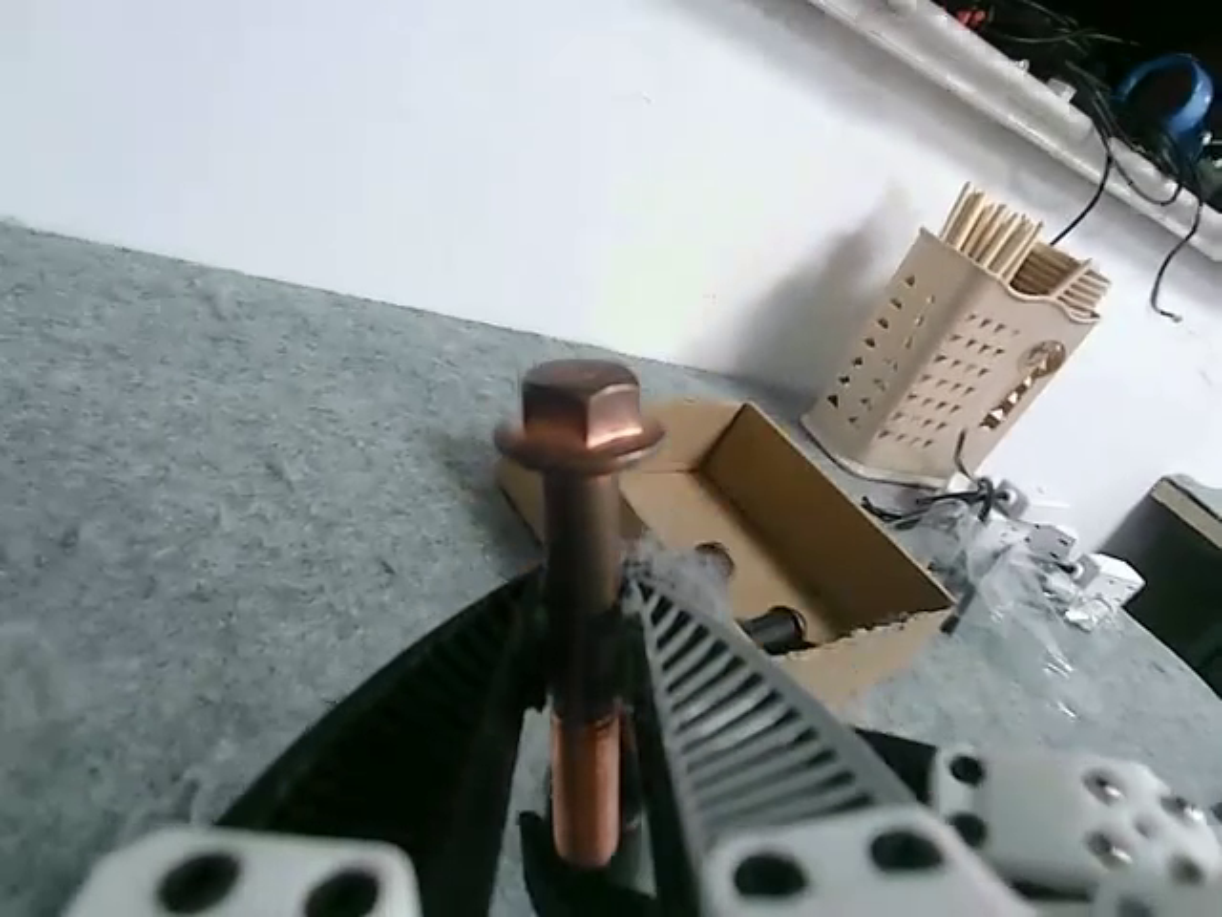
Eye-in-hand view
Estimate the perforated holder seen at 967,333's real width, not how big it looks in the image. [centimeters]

21

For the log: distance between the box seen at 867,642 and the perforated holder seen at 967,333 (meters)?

0.32

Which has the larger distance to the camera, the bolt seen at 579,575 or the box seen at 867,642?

box

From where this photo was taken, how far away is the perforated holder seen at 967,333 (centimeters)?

58

